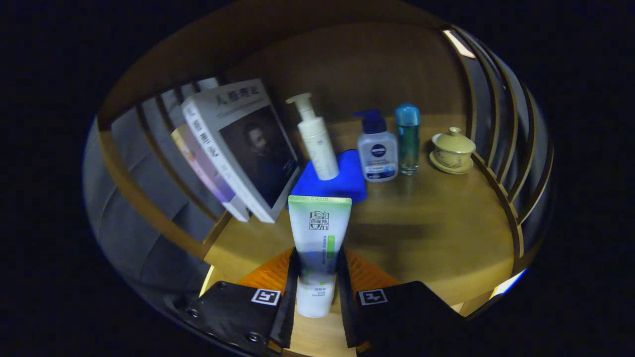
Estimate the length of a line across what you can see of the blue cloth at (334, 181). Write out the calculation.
Physical size ≈ 13.0 cm
Edges: (291, 192), (363, 174)
Size in the image = √((363 - 291)² + (192 - 174)²) = 74 px
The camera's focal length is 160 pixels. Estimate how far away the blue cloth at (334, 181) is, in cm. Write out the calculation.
Distance = focal length · physical size / size in the image = 160 · 13.0 / 74 = 28.1 cm
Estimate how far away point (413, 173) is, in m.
0.257
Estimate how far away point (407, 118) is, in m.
0.186
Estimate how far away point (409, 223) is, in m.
0.192
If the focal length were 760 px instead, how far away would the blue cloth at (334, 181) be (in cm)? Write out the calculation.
Distance = focal length · physical size / size in the image = 760 · 13.0 / 74 = 133.5 cm
